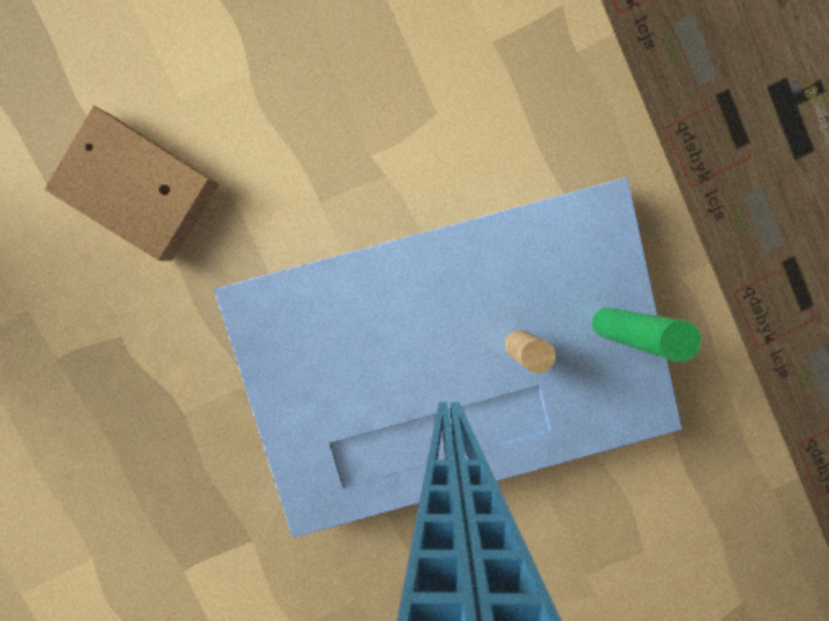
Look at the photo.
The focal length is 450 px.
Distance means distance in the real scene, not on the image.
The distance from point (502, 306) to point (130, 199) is 0.194 metres.
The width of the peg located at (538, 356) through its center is 0.015 metres.
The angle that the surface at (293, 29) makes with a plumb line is 90°.
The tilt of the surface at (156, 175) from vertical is 89°.
